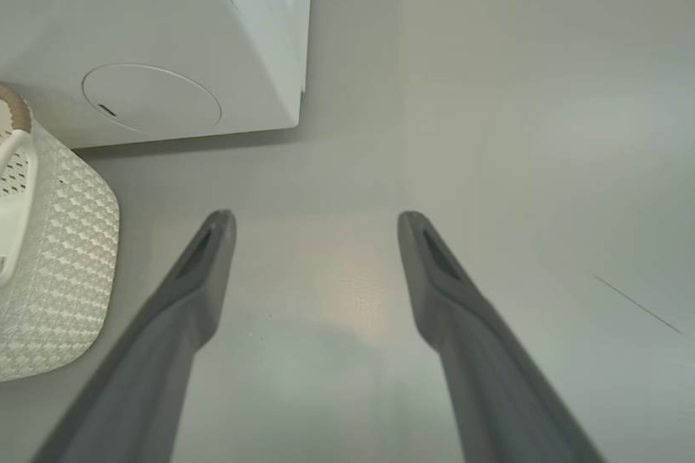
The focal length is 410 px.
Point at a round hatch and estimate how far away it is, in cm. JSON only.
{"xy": [152, 96], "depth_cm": 33.2}
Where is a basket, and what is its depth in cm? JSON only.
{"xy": [72, 236], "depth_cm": 32.2}
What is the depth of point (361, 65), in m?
0.42
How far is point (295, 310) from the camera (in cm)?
33.3
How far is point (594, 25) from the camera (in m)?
0.37
